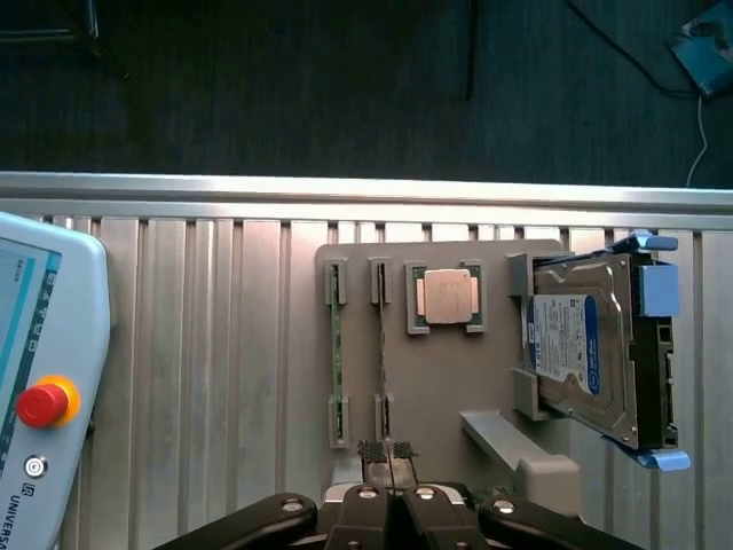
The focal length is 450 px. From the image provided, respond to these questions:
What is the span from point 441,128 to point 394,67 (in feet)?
0.729

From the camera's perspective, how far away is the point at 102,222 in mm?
374

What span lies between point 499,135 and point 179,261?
1.127 metres

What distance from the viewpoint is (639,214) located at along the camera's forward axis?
393 millimetres

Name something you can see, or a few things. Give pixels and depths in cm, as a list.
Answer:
- grey holder (458, 390): 37.2 cm
- processor chip (447, 295): 36.1 cm
- ram (383, 356): 36.5 cm
- silver-and-blue hard drive (589, 345): 26.7 cm

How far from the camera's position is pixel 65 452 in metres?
0.329

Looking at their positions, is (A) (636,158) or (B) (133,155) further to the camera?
(A) (636,158)

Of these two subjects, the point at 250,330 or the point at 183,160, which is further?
the point at 183,160

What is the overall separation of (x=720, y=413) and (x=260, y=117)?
3.895 ft

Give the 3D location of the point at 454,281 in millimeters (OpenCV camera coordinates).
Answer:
(71, 1, 361)

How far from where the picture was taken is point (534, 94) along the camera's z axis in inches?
51.15

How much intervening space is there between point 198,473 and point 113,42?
52.07 inches

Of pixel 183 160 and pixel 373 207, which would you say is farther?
pixel 183 160

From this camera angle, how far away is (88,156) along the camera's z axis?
1.207 meters

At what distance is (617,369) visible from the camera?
24.0 centimetres

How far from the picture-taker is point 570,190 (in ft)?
1.287

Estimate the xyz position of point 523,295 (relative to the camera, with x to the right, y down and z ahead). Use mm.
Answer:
(123, 11, 349)

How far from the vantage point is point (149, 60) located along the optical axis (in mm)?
1239
